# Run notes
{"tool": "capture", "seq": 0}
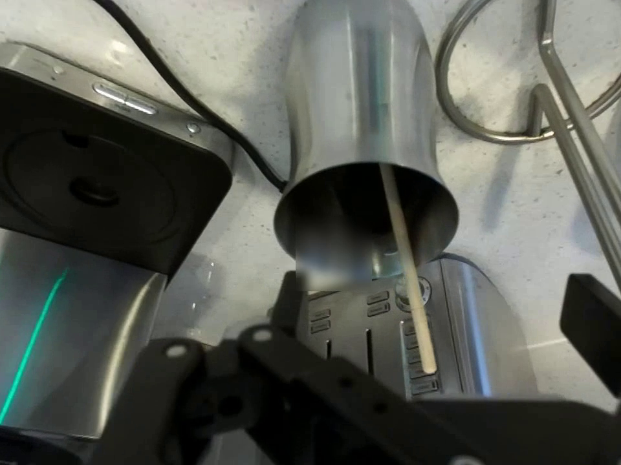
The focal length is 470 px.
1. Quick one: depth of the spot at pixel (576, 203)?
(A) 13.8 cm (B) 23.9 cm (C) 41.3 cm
C
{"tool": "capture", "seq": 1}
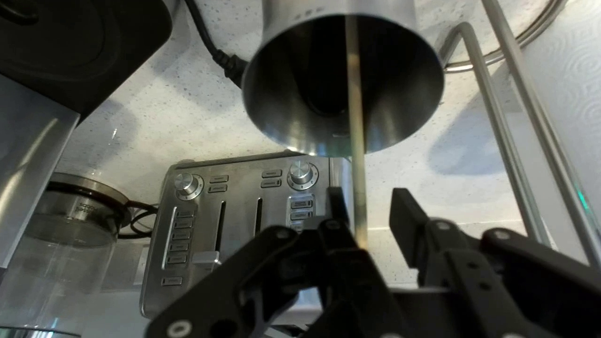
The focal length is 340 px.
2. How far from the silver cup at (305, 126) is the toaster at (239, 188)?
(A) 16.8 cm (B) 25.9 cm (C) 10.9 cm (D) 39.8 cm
B
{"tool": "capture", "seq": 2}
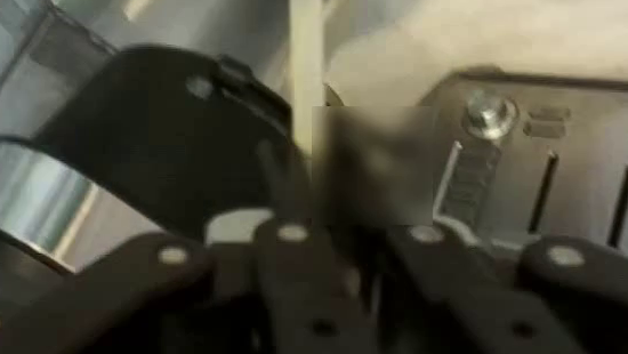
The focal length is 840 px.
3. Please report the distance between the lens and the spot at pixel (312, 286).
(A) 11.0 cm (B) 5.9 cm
A
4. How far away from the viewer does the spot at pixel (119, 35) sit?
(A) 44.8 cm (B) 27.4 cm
A
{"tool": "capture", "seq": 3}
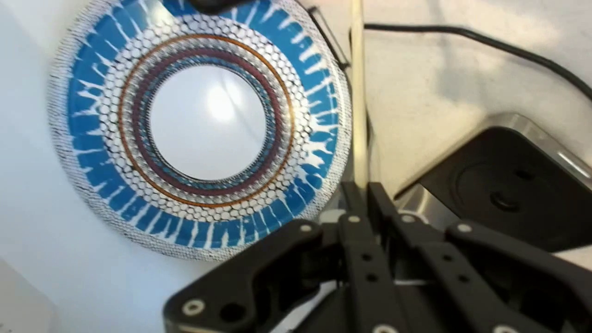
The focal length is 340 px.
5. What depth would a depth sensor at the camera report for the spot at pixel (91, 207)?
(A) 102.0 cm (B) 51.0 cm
B
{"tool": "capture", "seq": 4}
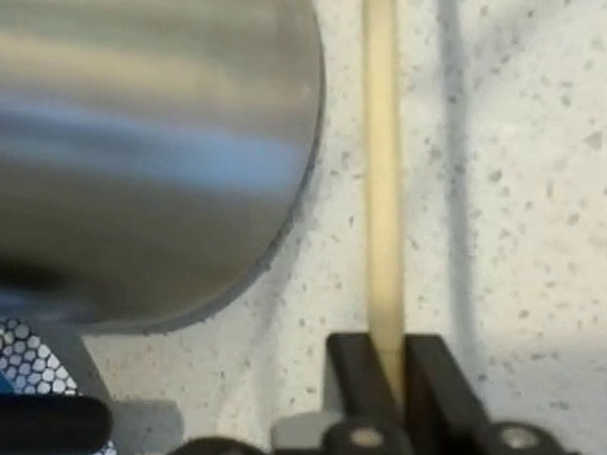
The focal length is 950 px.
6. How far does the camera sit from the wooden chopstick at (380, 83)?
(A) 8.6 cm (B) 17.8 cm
B
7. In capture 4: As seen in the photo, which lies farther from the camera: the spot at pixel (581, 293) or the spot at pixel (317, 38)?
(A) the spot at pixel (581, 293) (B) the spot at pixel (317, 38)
B
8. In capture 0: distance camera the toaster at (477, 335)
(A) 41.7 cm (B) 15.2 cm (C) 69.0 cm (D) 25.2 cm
A
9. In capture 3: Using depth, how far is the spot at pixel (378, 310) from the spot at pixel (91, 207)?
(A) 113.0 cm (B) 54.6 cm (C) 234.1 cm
B
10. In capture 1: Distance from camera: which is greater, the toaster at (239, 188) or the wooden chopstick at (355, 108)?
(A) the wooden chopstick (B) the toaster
B
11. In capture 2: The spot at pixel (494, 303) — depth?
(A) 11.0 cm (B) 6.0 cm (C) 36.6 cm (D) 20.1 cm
A
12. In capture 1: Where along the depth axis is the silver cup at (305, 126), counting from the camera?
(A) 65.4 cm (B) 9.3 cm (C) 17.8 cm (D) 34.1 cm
C
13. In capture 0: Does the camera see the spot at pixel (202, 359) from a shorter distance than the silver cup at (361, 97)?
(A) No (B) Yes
B
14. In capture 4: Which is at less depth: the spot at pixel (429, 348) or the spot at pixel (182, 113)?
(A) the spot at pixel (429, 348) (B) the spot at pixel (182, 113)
A
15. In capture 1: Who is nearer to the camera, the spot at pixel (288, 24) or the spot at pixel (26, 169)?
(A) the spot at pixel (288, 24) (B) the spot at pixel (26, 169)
A
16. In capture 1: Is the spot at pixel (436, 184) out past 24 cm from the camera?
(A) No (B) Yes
B
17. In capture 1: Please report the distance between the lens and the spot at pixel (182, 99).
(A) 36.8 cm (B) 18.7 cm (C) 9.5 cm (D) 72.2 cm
A
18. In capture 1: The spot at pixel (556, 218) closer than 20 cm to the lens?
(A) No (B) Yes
A
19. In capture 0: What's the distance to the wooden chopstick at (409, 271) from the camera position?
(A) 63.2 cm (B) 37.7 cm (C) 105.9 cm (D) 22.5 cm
D
